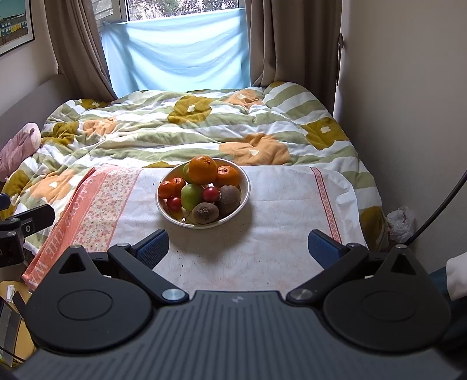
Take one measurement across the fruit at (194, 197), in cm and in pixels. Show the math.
Actual size ~ 4.4 cm
Edges: (180, 197), (202, 197)
Size in the image = 202 - 180 = 22 px
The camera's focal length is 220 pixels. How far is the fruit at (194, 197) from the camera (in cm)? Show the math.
Depth = focal length * actual size / size in the image = 220 * 4.4 / 22 = 44.0 cm
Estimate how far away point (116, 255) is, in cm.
7.7
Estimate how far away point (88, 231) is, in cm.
40.0
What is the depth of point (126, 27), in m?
1.197
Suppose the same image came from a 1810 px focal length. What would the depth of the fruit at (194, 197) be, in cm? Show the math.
Depth = focal length * actual size / size in the image = 1810 * 4.4 / 22 = 362.0 cm
